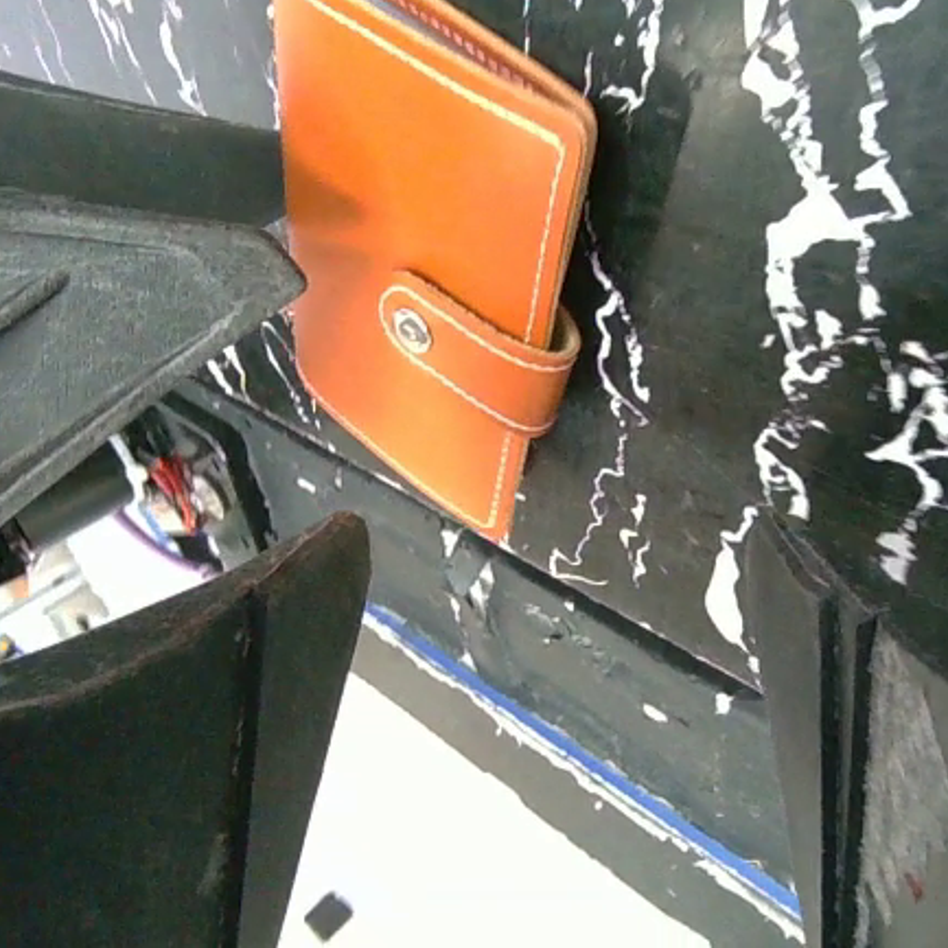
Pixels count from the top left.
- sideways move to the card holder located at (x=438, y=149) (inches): left: 0.7
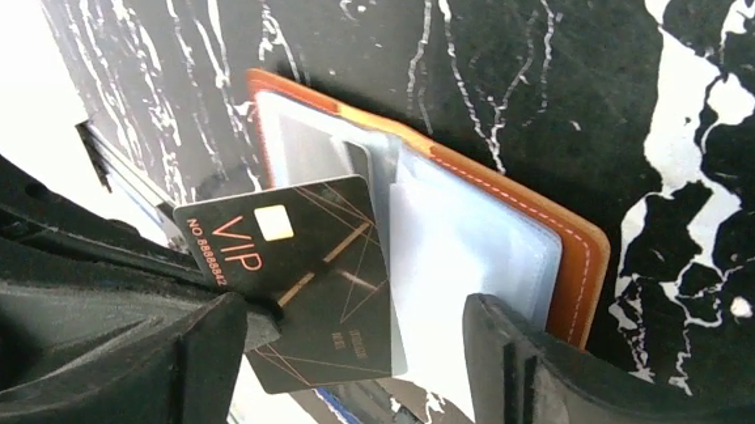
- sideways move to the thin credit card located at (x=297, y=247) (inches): left: 0.6
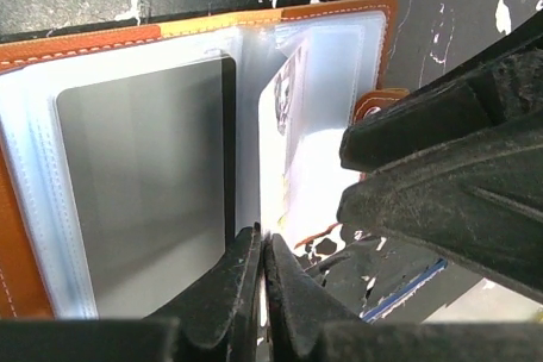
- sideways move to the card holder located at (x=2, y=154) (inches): left: 2.4
